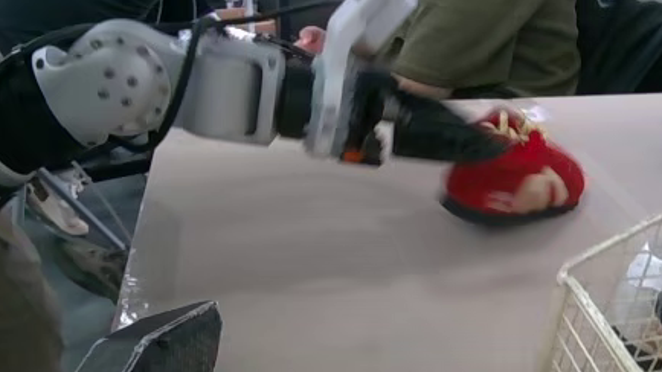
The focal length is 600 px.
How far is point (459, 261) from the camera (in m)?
0.412
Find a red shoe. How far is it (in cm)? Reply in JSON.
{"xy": [534, 182], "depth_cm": 42.9}
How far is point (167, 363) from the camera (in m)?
0.079
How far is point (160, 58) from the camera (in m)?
0.324
